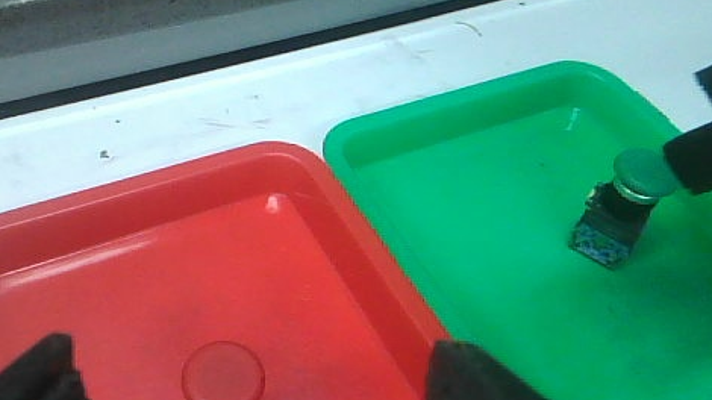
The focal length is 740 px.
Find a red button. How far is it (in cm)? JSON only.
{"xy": [223, 378], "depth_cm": 33.7}
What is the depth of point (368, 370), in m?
0.430
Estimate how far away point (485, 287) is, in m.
0.477
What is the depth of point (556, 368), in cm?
44.2
